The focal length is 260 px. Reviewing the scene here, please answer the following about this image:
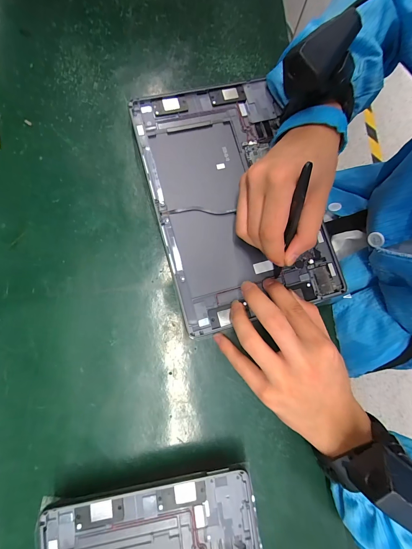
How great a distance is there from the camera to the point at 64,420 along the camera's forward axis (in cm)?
23.5

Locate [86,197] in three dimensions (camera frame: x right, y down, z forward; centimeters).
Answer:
(-12.5, -8.1, 26.9)

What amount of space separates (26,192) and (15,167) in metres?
0.03

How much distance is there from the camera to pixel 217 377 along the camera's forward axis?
0.26 m

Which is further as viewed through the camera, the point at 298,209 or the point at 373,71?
the point at 373,71

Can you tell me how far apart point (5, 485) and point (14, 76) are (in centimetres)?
40.2

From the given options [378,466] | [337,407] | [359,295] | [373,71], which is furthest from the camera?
[359,295]

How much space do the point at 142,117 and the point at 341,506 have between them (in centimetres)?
41.4

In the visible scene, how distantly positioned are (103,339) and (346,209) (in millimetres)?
397

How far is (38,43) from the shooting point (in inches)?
11.49

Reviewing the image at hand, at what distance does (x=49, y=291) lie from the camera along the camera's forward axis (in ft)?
0.82

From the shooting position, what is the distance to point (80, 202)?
0.27m

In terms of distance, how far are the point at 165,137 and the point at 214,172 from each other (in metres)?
0.07

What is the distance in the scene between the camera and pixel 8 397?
9.09 inches

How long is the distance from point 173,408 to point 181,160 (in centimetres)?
25.2

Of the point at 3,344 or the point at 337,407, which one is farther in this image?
the point at 3,344

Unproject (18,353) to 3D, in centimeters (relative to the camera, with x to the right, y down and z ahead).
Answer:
(-17.3, 7.3, 23.8)

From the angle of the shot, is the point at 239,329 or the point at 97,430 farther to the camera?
the point at 97,430

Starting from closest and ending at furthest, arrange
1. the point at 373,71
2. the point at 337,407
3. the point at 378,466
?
1. the point at 378,466
2. the point at 337,407
3. the point at 373,71

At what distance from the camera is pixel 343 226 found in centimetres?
39.8

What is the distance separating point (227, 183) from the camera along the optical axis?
27.6 cm

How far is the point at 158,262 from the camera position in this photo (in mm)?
266

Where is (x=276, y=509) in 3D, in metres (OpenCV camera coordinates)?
(0.065, 0.218, 0.238)
